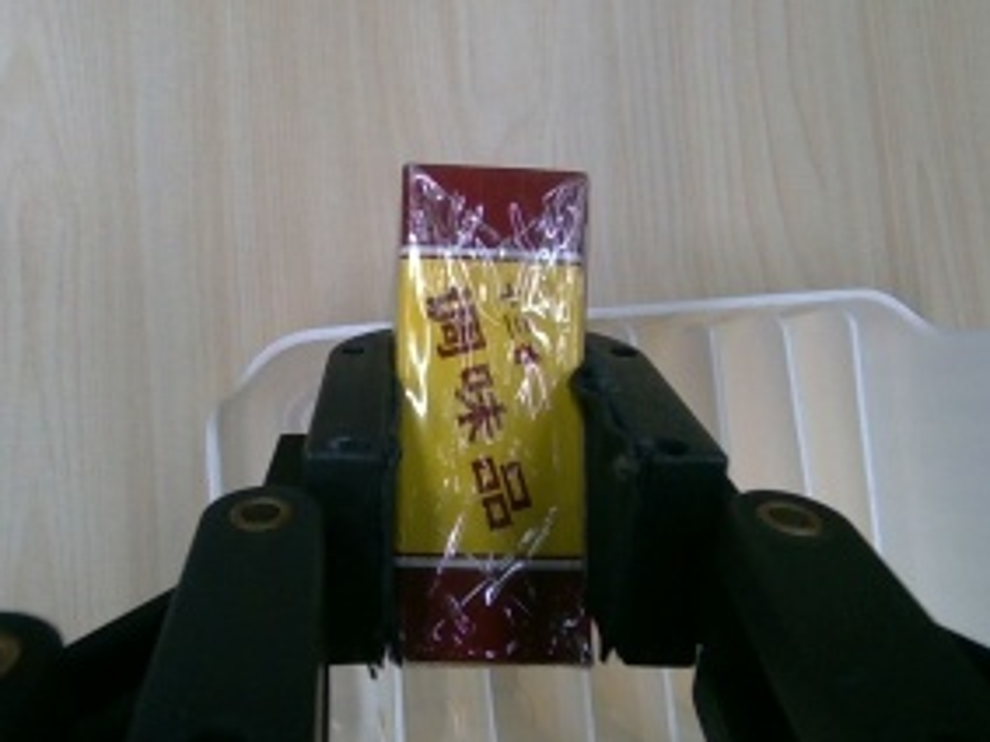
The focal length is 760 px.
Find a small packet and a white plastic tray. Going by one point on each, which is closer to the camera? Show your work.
Small packet: pixel (491, 313), depth ≈ 9.2 cm
White plastic tray: pixel (876, 414), depth ≈ 28.0 cm
Compare the depths: 9.2 < 28.0
Answer: small packet
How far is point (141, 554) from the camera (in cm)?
25.4
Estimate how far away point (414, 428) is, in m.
0.091
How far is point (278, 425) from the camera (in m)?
0.264
